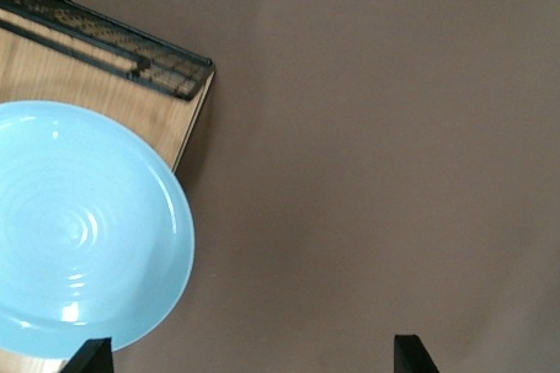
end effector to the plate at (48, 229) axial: 6.6 inches
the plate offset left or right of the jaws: Left by 5.9 inches
